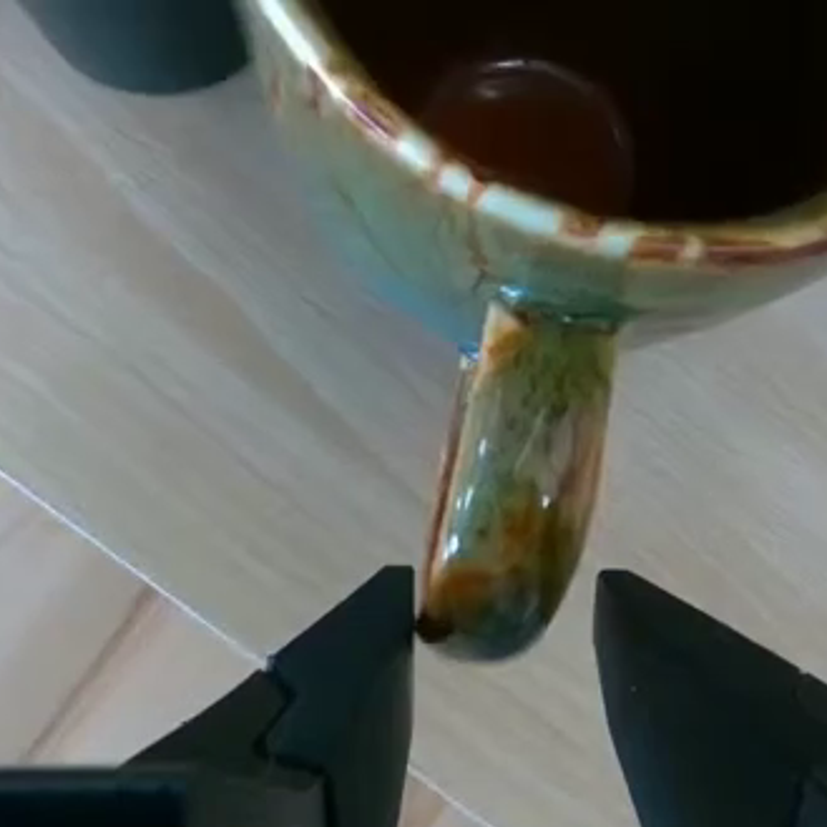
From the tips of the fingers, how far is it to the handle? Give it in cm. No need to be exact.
The gap is 2 centimeters.
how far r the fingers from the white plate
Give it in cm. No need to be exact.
I don't see a white plate.
